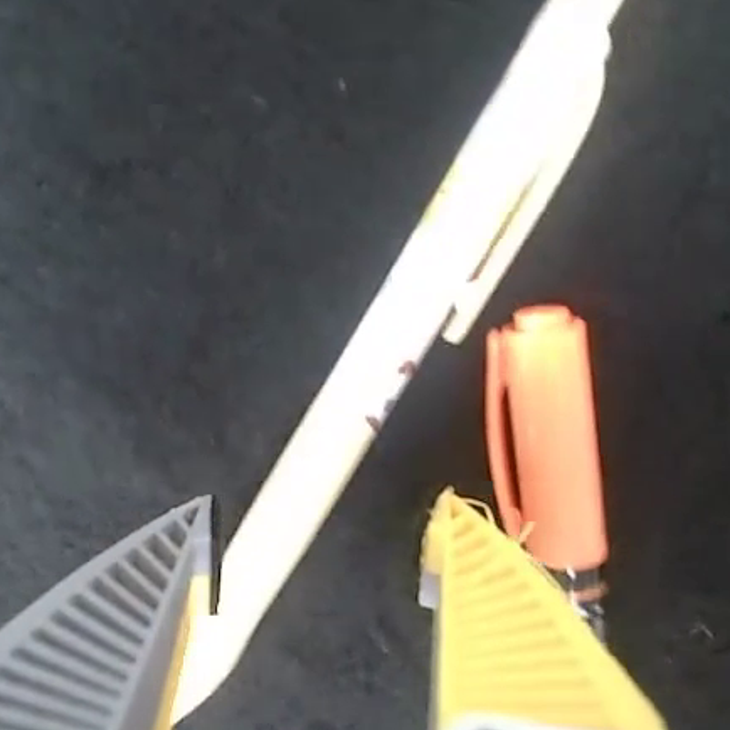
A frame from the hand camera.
[request] What would a ruler say the orange-capped marker is, lengthwise?
[reply] About 5.0cm.
[request] How far away from the viewer does the cream pen sit?
[reply] About 13.4cm.
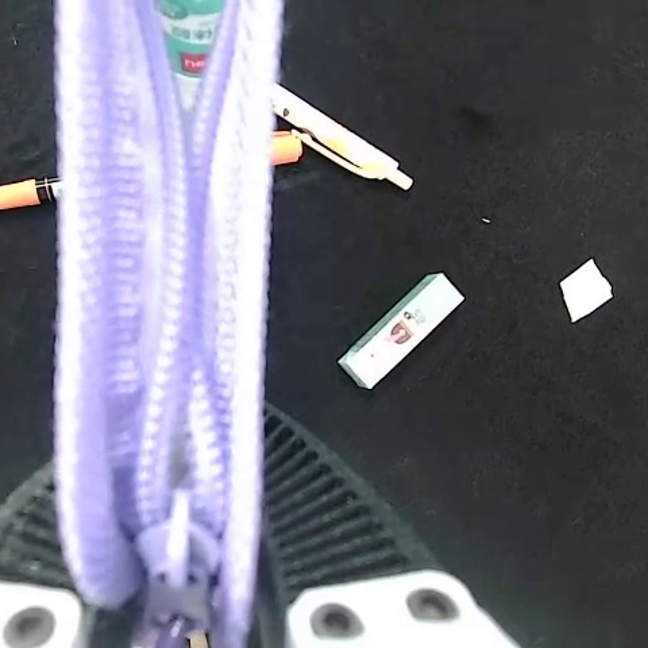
[request] How far away from the viewer does the white-and-green eraser sit?
[reply] About 27.6cm.
